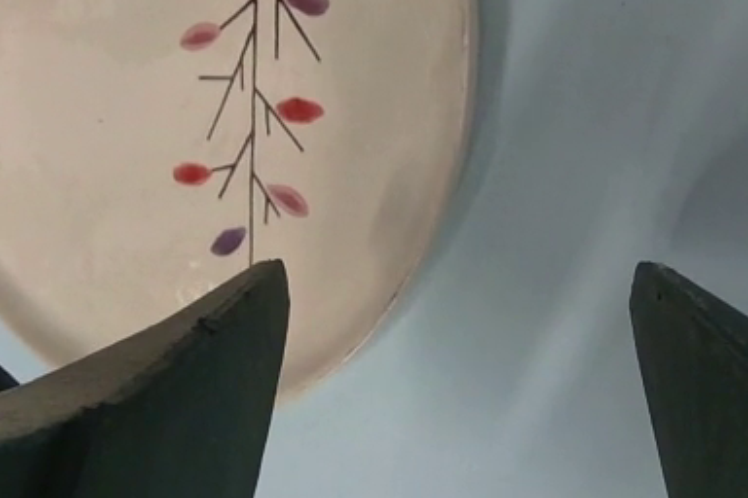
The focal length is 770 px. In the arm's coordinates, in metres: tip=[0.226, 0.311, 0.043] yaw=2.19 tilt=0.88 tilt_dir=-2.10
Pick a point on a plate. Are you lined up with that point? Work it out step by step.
Plate: pixel (166, 18)
Spot straight below the gripper: (507, 242)
Error right in the picture ≈ -0.100 m
Error up in the picture ≈ 0.056 m
Picture right, in the arm's axes = (cos(yaw), sin(yaw)) = (cos(2.19), sin(2.19)) = (-0.580, 0.814)
Picture up, in the arm's axes = (-sin(yaw), cos(yaw)) = (-0.814, -0.580)
Move = error right × picture right + error up × picture up = -0.100 × (-0.580, 0.814) + 0.056 × (-0.814, -0.580) = (0.012, -0.114) m
Goal = tip + move = (0.226, 0.311) + (0.012, -0.114) = (0.238, 0.197) m
Distance to move = √(0.012² + (-0.114)²) = 0.115 m
Lined up (within 0.02 m)? 0.115 ≥ 0.02, so no
